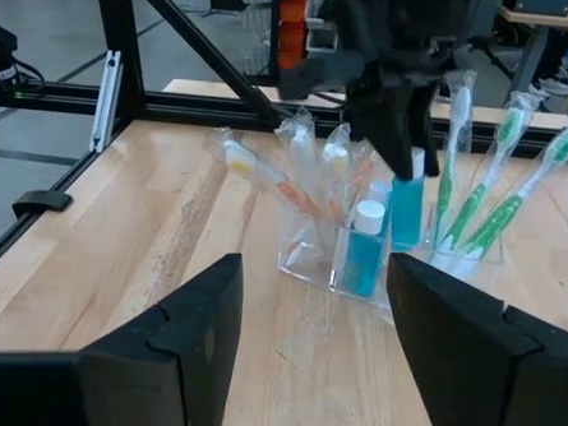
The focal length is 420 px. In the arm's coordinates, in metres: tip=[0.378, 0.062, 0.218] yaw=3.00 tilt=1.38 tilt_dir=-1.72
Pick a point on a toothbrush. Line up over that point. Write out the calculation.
Toothbrush: pixel (567, 144)
Where the gripper would land: below the picture
Error right in the picture ~ 0.210 m
Error up in the picture ~ 0.202 m
Picture right, in the arm's axes = (cos(yaw), sin(yaw)) = (cos(3.00), sin(3.00)) = (-0.990, 0.141)
Picture up, in the arm's axes = (-sin(yaw), cos(yaw)) = (-0.141, -0.990)
Move = error right * picture right + error up * picture up = 0.210 * (-0.990, 0.141) + 0.202 * (-0.141, -0.990) = (-0.236, -0.170) m
New position = tip + move = (0.378, 0.062) + (-0.236, -0.170) = (0.142, -0.108) m
Length of the move = sqrt((-0.236)**2 + (-0.170)**2) = 0.291 m
Lined up to begin with (within 0.02 m)? 0.291 >= 0.02, so no
